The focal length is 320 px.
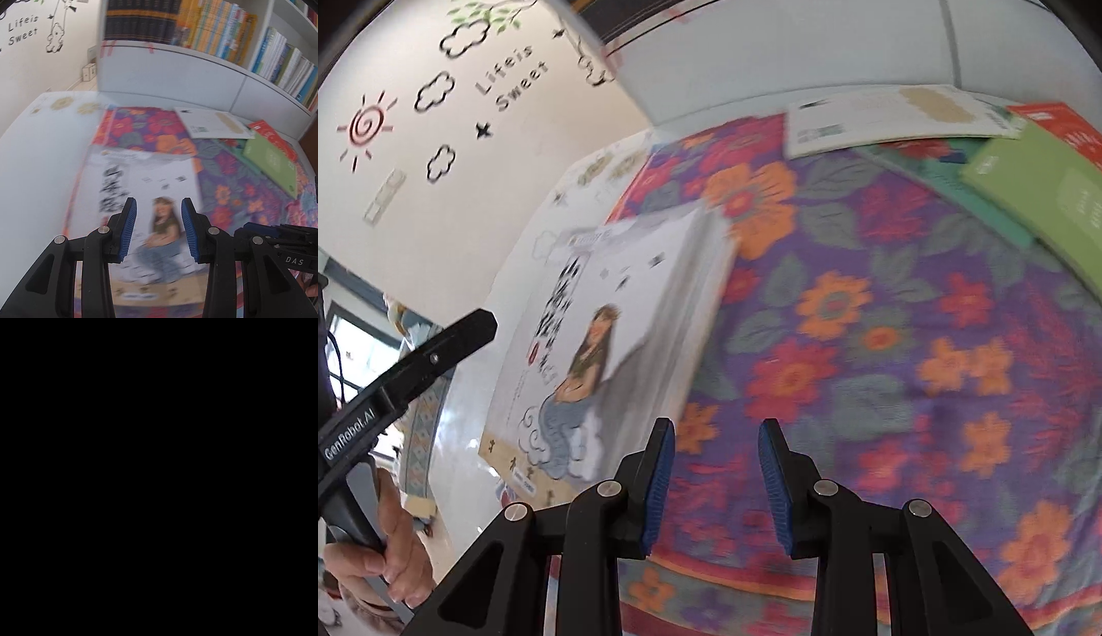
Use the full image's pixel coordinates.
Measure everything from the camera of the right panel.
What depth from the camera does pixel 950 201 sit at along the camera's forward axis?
0.523 feet

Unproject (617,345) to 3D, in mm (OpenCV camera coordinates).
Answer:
(-54, 15, 180)

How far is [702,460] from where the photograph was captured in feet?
0.52

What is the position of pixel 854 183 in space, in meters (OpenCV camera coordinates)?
(0.106, -0.103, 0.204)

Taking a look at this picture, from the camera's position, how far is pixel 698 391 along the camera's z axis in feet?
0.59

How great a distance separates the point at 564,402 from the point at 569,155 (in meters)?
1.67

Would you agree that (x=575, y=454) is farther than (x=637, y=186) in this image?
No

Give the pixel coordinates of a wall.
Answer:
(469, 154)

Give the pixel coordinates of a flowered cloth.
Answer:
(890, 344)

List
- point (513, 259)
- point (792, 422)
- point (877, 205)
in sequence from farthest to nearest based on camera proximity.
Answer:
1. point (513, 259)
2. point (877, 205)
3. point (792, 422)

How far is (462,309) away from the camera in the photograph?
107.2cm

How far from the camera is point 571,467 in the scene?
0.15 metres

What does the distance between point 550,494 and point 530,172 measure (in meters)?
1.58

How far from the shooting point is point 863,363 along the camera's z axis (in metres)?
0.15

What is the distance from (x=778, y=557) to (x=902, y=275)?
0.539 ft

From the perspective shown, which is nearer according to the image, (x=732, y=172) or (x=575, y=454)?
(x=575, y=454)

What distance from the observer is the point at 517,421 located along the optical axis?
19.7 cm

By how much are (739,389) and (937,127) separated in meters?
0.27

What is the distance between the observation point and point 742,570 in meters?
0.12
